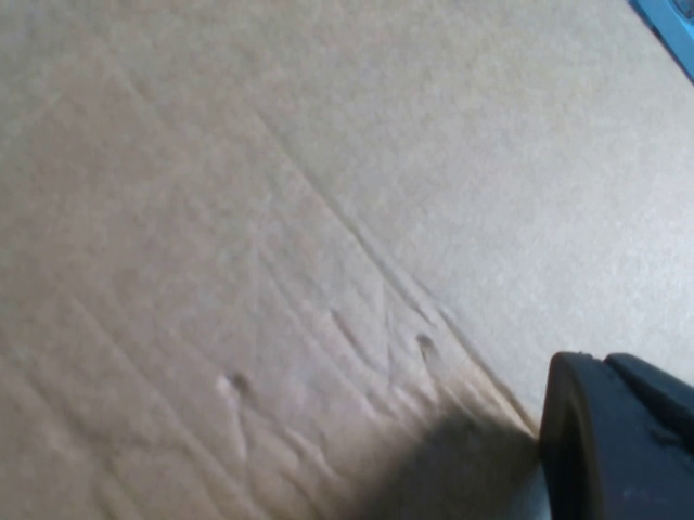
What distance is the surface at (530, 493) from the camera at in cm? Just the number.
11.3
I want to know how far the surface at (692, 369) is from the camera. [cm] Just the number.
14.9
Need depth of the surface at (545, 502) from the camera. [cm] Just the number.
10.9
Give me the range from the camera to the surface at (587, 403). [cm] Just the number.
9.4
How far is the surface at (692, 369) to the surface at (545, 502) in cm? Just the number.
6.2
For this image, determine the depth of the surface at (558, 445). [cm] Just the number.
10.1
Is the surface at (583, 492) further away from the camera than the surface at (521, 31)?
No
